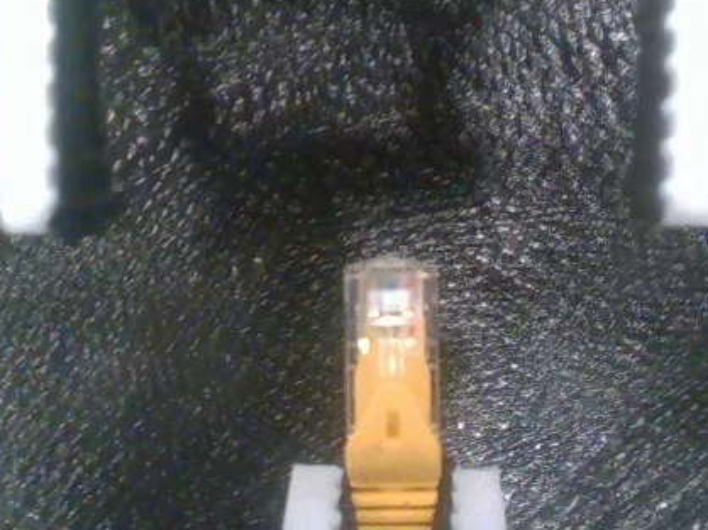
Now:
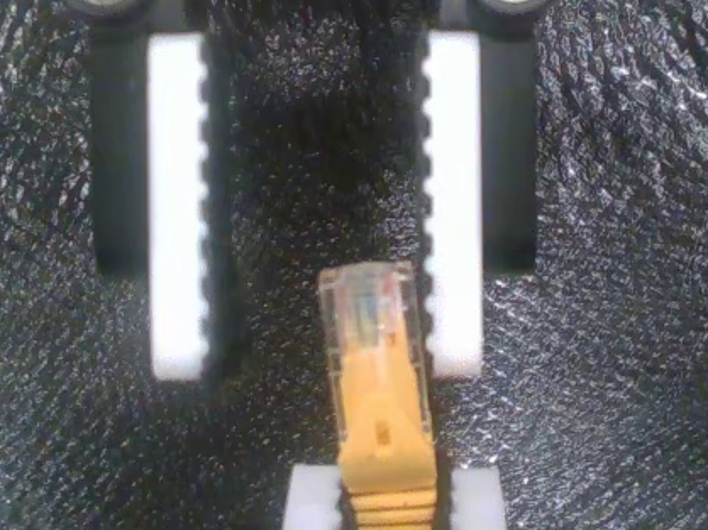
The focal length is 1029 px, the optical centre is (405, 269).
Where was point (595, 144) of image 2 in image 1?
[596, 110]
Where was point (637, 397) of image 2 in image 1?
[646, 359]
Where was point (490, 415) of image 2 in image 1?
[500, 383]
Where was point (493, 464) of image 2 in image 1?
[506, 431]
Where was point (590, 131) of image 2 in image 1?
[591, 97]
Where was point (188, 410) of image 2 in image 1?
[200, 388]
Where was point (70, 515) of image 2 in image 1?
[85, 497]
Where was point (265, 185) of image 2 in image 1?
[270, 162]
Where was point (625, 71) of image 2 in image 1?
[624, 37]
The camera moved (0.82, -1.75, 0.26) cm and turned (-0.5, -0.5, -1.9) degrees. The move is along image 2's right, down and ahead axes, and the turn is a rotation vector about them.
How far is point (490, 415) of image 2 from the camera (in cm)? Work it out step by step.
Same point in image 1: (500, 383)
Lens distortion: small
With the camera's turn undone = (500, 383) rotated by (0.5, 0.5, 1.9) degrees = (505, 377)
Disparity in y = 377 - 415 = -38 px
Pixels from centre = 377 - 269 = 108 px
Depth = (focal length * move down - pixels from centre * move ahead) / disparity = (1029 * (-1.75) - 108 * 0.26) / (-38) = (-1800.75 - 28.08) / (-38) = -1828.83 / (-38) = 48.1 cm
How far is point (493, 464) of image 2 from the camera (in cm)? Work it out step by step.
Same point in image 1: (506, 431)
Lens distortion: small
With the camera's turn undone = (506, 431) rotated by (0.5, 0.5, 1.9) degrees = (510, 425)
Disparity in y = 425 - 464 = -39 px
Pixels from centre = 425 - 269 = 156 px
Depth = (focal length * move down - pixels from centre * move ahead) / disparity = (1029 * (-1.75) - 156 * 0.26) / (-39) = (-1800.75 - 40.56) / (-39) = -1841.31 / (-39) = 47.2 cm
